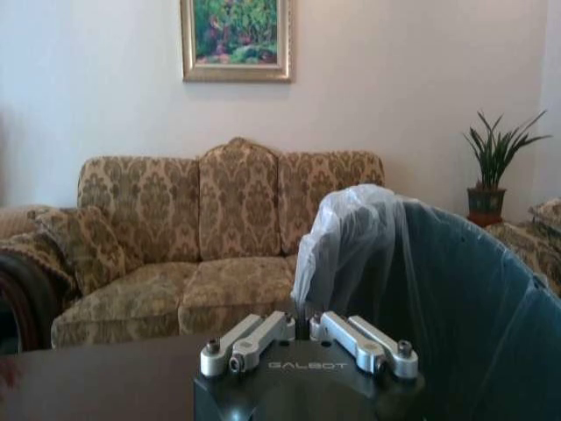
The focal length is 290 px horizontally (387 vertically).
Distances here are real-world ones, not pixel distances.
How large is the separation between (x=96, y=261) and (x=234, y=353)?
1551mm

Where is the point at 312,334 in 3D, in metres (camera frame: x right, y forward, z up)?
(0.019, 0.172, -0.055)

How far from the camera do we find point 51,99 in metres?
1.95

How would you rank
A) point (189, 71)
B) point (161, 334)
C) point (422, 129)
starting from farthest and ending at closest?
1. point (422, 129)
2. point (189, 71)
3. point (161, 334)

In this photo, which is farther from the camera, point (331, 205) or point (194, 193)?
point (194, 193)

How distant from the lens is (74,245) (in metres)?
1.35

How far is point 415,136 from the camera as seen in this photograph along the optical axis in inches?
89.72

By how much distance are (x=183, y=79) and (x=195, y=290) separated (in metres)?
1.24

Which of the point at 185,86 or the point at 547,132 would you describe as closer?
the point at 185,86

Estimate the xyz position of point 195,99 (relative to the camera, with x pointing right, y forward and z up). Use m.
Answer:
(-0.629, 2.059, 0.613)

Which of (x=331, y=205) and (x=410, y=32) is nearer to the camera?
(x=331, y=205)

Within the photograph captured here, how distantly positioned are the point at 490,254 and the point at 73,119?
243.6 cm

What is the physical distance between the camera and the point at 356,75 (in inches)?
85.91

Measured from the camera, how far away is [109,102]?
199.0 cm

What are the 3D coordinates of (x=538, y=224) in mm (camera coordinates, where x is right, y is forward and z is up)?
(1113, 1211, -41)

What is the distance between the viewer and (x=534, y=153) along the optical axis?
8.013 ft

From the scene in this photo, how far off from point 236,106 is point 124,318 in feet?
4.35

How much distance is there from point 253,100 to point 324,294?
2.01 meters

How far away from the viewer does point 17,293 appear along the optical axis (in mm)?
1191

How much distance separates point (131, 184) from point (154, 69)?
2.202ft

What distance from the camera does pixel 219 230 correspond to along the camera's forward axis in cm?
182.4

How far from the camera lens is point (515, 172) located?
96.14 inches

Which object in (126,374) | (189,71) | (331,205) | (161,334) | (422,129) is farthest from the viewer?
(422,129)
